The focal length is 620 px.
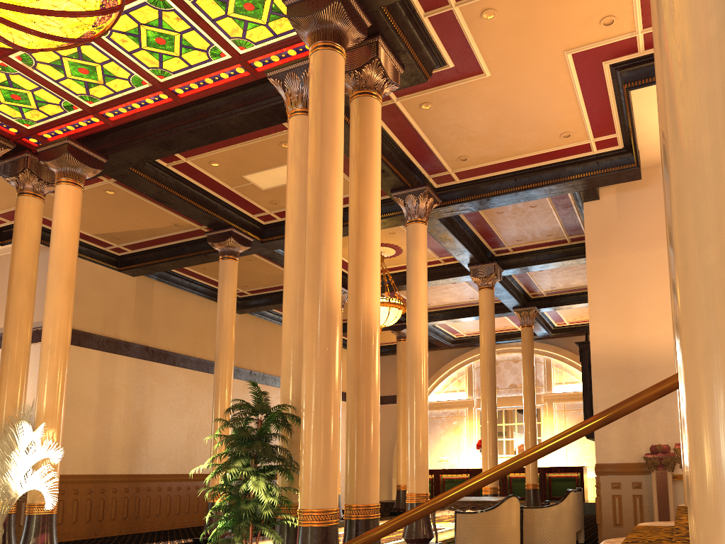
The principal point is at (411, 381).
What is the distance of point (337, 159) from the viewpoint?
5.90 m

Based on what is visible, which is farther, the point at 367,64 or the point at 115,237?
the point at 115,237

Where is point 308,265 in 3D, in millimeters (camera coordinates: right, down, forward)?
(-971, -1084, 5732)

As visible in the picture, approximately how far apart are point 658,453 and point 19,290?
382 inches

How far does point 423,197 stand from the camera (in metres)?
10.1

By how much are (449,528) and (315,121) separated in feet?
33.3

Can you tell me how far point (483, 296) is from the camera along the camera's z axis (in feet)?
45.5

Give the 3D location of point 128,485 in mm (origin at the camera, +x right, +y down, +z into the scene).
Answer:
(-6338, 2340, 13881)

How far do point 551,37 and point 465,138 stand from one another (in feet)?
7.51

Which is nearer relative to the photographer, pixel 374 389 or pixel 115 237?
pixel 374 389

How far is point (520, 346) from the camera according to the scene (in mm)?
22216

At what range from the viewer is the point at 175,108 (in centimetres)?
832

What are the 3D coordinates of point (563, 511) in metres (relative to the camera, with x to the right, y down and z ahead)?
(2.41, 2.03, 9.59)

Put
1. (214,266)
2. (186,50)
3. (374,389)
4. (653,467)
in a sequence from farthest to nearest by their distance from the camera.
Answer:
(214,266) → (653,467) → (186,50) → (374,389)

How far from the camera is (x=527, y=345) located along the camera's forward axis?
57.5 feet

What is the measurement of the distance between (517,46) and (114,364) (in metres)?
10.8

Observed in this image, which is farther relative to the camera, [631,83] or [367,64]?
[631,83]

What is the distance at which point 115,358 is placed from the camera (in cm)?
1378

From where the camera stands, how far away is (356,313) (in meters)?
6.40

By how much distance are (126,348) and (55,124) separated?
6309mm

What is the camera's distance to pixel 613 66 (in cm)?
764

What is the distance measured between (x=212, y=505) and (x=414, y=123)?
725cm

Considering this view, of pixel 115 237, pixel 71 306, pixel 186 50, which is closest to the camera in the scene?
pixel 186 50
